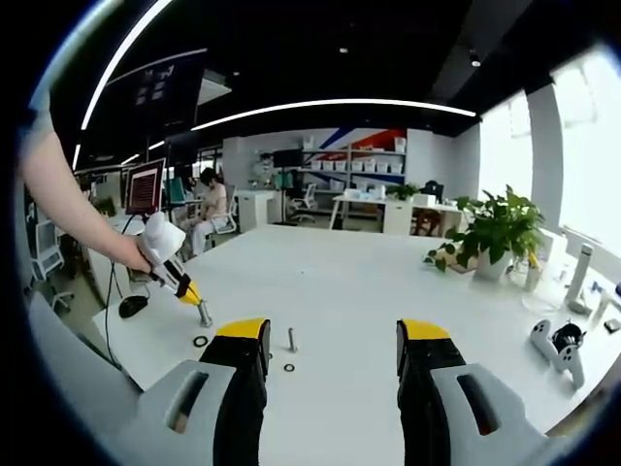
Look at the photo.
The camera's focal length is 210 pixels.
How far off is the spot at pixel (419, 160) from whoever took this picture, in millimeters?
4783 mm
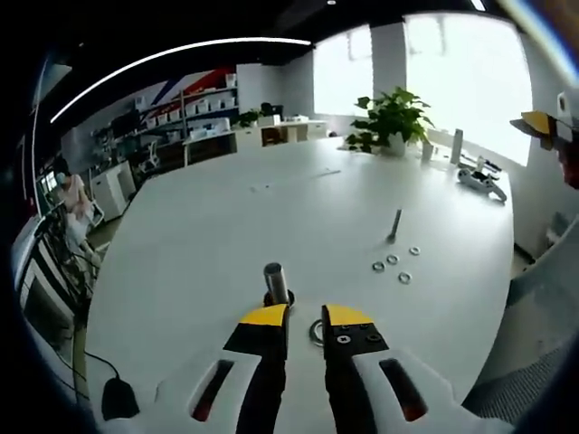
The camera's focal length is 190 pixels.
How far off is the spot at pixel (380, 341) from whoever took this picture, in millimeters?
69 mm
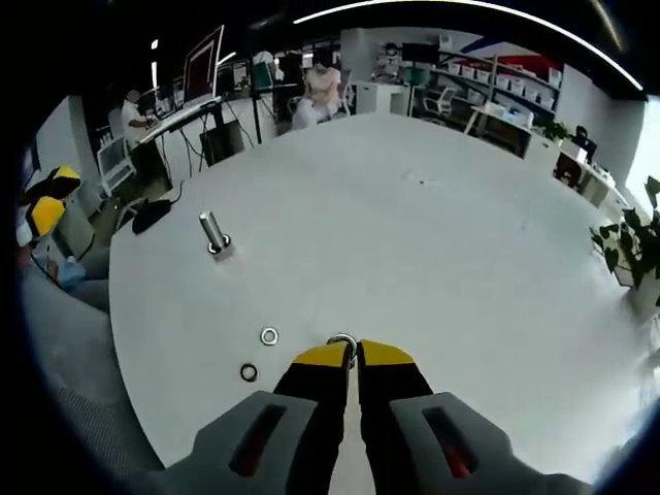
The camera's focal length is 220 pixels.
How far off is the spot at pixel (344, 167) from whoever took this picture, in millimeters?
433 mm
